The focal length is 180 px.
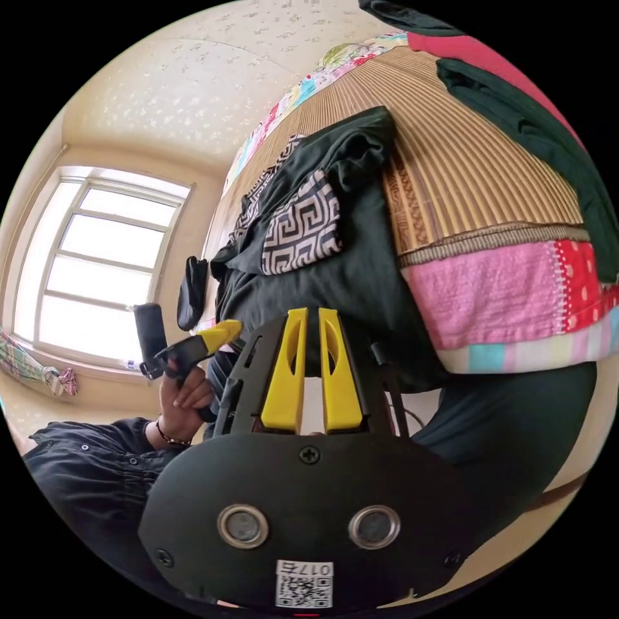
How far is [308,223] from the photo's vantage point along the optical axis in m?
0.255

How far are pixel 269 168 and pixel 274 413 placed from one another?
2.175ft

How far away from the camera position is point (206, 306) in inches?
32.07

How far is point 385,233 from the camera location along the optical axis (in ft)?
0.538

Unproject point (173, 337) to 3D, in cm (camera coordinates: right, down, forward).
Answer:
(-139.7, 21.1, 154.4)

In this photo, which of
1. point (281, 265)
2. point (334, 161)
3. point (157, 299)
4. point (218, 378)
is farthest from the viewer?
point (157, 299)

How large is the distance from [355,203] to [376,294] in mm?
126

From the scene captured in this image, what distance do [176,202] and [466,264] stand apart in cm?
269.3

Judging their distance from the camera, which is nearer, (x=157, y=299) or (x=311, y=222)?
(x=311, y=222)

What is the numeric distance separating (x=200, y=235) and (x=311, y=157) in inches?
77.42

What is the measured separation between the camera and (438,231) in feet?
0.423

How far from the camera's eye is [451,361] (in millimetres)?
147

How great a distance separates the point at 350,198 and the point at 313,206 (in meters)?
0.057

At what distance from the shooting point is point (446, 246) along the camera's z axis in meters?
0.123

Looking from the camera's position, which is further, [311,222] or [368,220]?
[311,222]

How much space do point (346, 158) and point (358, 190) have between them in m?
0.057

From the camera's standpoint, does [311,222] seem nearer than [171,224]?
Yes

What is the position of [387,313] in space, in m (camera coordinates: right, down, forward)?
(0.074, -0.004, 0.165)

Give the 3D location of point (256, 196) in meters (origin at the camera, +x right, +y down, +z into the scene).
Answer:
(-0.164, -0.368, 0.473)

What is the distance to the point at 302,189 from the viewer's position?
23.8cm

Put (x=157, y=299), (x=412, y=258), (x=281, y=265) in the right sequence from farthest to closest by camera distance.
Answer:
(x=157, y=299) → (x=281, y=265) → (x=412, y=258)

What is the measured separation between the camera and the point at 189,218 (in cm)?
160.6

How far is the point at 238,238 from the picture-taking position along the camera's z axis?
1.491 ft
